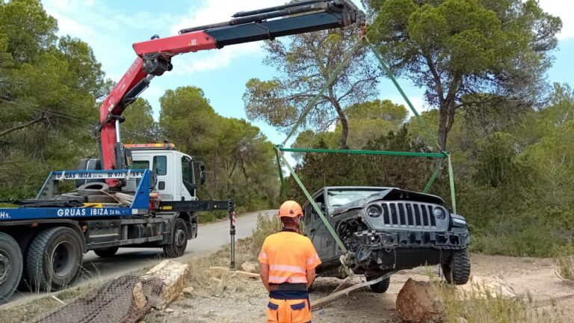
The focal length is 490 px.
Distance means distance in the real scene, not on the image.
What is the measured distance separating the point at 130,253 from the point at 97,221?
5.41 meters

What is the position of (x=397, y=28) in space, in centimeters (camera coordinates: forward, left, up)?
(1772, -405, 486)

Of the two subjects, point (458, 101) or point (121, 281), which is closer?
point (121, 281)

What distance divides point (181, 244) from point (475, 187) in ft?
30.2

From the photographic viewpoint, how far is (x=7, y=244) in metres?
7.20

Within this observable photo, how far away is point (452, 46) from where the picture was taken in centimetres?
1577

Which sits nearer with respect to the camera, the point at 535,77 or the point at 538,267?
the point at 538,267

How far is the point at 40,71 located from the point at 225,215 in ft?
67.3

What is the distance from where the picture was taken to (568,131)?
15617mm

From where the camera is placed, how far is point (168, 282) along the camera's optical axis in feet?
23.0

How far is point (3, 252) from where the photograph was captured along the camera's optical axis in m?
7.14

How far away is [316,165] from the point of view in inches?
585

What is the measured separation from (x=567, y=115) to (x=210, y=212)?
21.0 m

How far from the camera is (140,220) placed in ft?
36.2

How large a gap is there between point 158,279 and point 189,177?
724 centimetres

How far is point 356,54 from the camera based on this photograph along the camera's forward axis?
781 inches

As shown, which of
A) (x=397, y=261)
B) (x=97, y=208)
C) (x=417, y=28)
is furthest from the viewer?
(x=417, y=28)

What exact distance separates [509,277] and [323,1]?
6.98m

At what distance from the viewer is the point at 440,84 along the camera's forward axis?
1764 centimetres

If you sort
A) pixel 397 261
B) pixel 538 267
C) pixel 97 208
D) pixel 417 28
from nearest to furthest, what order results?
pixel 397 261, pixel 97 208, pixel 538 267, pixel 417 28

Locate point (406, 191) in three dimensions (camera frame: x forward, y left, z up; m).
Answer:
(5.90, -1.45, -0.37)

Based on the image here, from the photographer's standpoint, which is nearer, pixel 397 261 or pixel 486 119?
pixel 397 261

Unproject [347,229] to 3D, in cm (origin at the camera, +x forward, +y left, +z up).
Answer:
(620, -78, -86)
